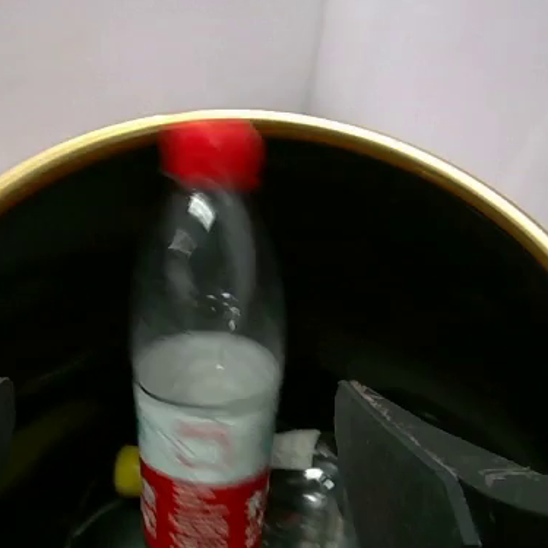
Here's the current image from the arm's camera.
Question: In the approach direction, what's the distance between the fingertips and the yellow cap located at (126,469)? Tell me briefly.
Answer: 0.08 m ahead.

